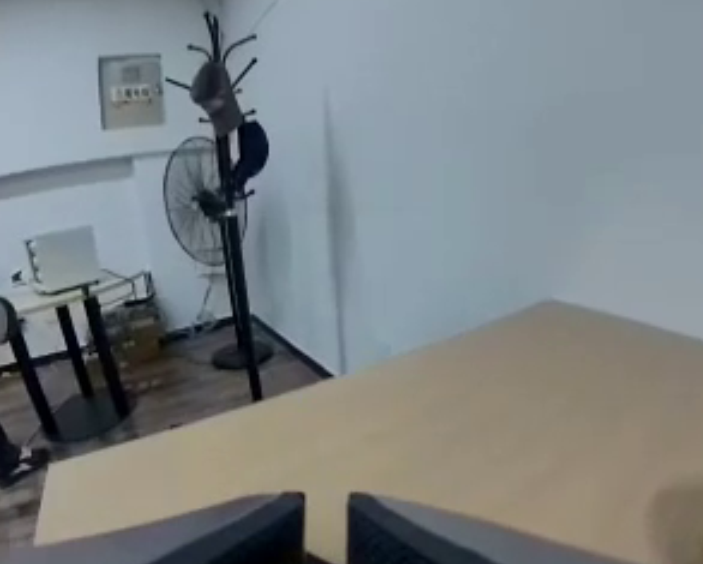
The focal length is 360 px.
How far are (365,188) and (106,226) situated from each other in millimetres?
2046

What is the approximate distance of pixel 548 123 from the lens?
753 mm

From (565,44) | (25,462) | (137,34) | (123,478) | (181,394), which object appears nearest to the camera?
(123,478)

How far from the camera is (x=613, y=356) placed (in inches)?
20.41

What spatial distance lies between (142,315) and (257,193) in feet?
3.974

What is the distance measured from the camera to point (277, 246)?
7.155 feet

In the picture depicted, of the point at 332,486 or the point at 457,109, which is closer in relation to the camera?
the point at 332,486

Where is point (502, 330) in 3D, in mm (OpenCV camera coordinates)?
(287, 87, 659)

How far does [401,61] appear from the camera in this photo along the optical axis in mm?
1082

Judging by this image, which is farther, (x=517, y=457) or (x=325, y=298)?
(x=325, y=298)

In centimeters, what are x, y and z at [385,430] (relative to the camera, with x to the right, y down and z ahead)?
(4.0, 16.8, 38.8)

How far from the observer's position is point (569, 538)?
0.740 ft

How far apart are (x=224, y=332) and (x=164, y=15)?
2.457m

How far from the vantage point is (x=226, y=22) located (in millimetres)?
2293

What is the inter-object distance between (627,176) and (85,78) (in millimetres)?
2984

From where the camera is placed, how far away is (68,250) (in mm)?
1241

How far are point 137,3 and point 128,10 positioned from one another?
0.089m

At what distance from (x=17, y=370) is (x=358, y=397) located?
306.9 cm

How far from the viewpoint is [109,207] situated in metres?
2.286

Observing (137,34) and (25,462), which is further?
(137,34)

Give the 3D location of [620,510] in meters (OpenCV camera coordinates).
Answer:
(0.240, 0.191, 0.242)

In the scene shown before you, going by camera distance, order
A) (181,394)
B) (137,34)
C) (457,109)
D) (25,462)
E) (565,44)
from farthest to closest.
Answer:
(137,34)
(181,394)
(25,462)
(457,109)
(565,44)

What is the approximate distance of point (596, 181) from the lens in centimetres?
68.8
